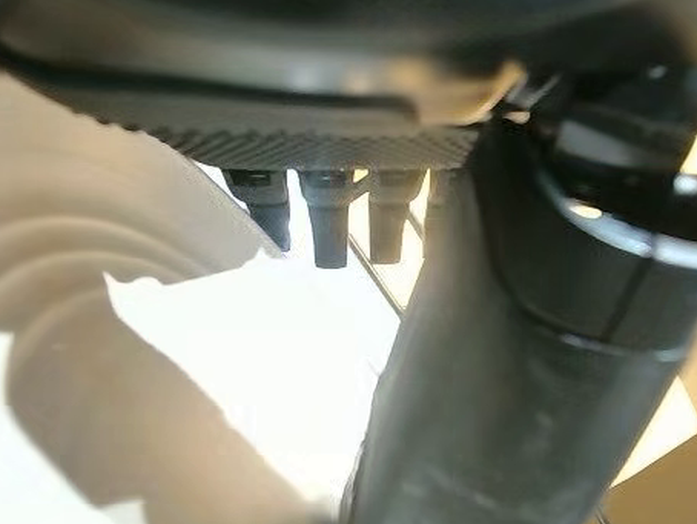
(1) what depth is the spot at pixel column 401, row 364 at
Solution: 7.2 cm
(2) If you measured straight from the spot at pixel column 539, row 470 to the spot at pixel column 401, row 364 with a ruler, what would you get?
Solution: 2.5 cm
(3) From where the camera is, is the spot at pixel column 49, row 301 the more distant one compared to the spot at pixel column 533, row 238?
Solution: yes
